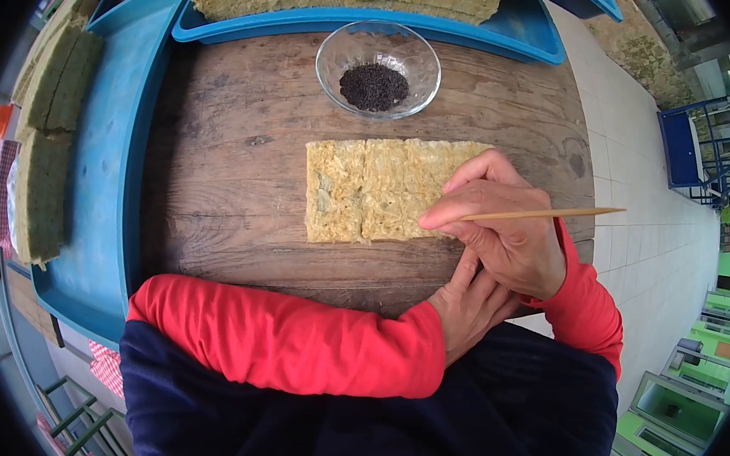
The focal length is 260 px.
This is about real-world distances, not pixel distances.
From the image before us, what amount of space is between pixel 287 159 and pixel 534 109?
0.260m

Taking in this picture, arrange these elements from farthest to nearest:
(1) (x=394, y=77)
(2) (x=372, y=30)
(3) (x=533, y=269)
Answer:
1. (1) (x=394, y=77)
2. (2) (x=372, y=30)
3. (3) (x=533, y=269)

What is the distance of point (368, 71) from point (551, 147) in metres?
0.210

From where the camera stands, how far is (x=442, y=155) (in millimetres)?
190

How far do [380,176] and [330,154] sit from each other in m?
0.039

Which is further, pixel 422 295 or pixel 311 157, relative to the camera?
pixel 422 295

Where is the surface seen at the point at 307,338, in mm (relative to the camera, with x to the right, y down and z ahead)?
(-36, 69, 151)

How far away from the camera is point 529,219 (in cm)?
12.3

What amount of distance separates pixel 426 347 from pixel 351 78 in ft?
0.703

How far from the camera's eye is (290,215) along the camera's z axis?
201 mm

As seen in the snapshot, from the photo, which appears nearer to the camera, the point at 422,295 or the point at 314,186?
the point at 314,186

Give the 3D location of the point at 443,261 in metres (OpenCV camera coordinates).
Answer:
(0.066, 0.028, 0.213)

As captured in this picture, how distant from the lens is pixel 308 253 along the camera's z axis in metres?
0.202

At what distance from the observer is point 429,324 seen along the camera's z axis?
0.165 metres

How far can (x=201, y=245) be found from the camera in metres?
0.192

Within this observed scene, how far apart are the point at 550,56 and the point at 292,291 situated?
33.9cm

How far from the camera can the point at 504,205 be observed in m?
0.126

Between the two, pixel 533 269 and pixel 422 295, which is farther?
pixel 422 295

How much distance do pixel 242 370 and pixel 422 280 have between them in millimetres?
155

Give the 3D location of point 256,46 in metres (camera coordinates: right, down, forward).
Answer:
(-0.107, -0.175, 0.192)

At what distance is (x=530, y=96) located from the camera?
22.0 cm

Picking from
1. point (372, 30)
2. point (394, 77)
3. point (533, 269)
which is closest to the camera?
point (533, 269)

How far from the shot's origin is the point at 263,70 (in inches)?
7.65
